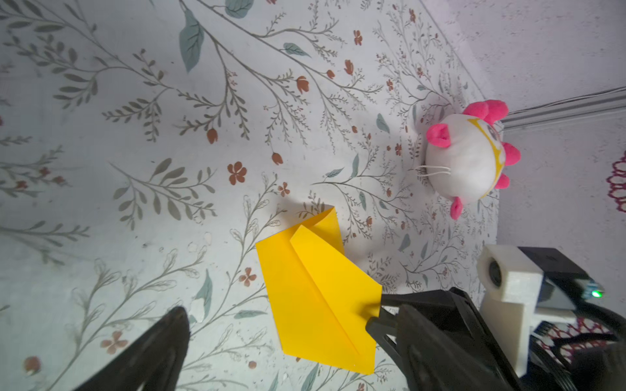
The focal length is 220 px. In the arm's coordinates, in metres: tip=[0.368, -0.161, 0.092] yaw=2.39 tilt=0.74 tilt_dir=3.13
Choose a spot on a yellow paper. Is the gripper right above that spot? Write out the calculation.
Yellow paper: at (324, 297)
Spot straight below the gripper: (225, 266)
Error right in the image ≈ 0.082 m
Error up in the image ≈ -0.035 m
Image right, in the arm's axes = (cos(yaw), sin(yaw)) = (cos(2.39), sin(2.39)) = (-0.731, 0.683)
Image up, in the arm's axes = (-sin(yaw), cos(yaw)) = (-0.683, -0.731)
Move = error right × image right + error up × image up = 0.082 × (-0.731, 0.683) + (-0.035) × (-0.683, -0.731) = (-0.036, 0.082) m
Goal = tip + move = (0.368, -0.161) + (-0.036, 0.082) = (0.332, -0.079) m
Distance to move = √((-0.036)² + 0.082²) = 0.090 m
Lined up (within 0.02 m)? 0.090 ≥ 0.02, so no
